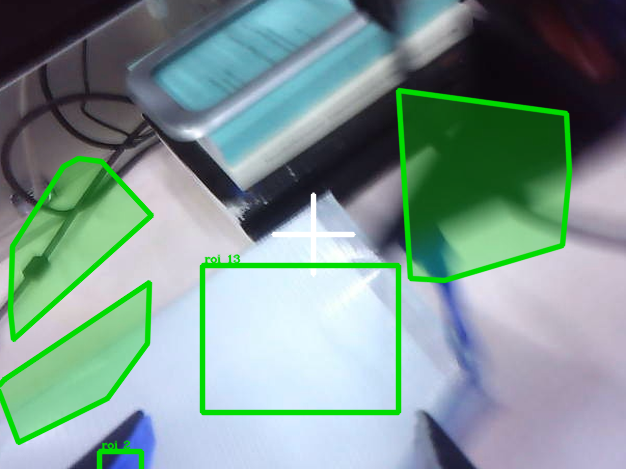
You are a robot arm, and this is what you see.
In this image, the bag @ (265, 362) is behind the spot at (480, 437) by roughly 6 cm.
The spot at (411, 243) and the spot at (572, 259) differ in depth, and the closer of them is the spot at (411, 243).
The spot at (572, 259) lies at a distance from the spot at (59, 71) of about 45 cm.
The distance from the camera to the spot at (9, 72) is 30 cm.
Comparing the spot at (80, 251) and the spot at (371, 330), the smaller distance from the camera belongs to the spot at (371, 330).
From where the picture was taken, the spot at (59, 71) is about 43 cm away.
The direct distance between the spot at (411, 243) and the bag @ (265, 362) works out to 20 cm.
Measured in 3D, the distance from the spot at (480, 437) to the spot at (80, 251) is 38 cm.
